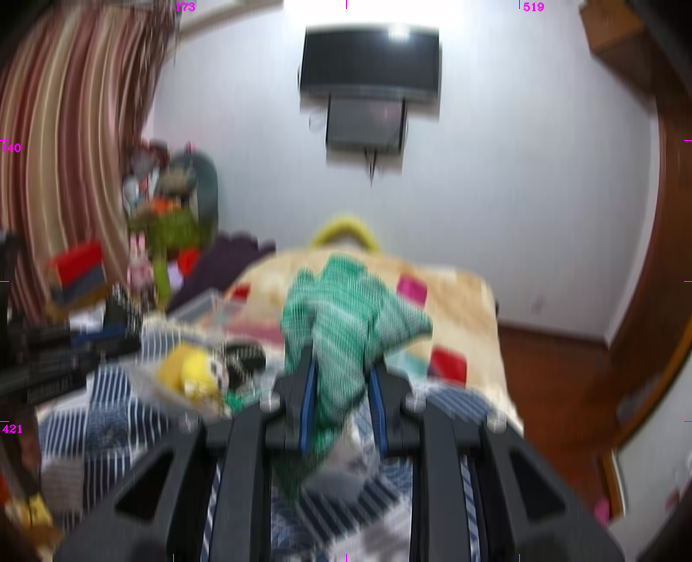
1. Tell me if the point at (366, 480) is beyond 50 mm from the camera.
yes
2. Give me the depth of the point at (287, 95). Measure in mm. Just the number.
1234
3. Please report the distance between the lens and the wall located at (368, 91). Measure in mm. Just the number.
1084
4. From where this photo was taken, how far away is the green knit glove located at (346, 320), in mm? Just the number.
108
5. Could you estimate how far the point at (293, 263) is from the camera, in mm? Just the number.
760
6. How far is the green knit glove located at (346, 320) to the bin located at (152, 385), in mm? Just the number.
192
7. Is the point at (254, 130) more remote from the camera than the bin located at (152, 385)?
yes
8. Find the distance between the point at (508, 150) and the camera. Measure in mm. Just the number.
1073
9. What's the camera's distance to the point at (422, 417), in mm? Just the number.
69
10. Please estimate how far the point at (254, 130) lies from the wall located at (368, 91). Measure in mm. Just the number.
717
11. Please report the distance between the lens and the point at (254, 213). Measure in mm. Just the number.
1606
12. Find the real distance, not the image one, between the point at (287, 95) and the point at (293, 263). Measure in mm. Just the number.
1146
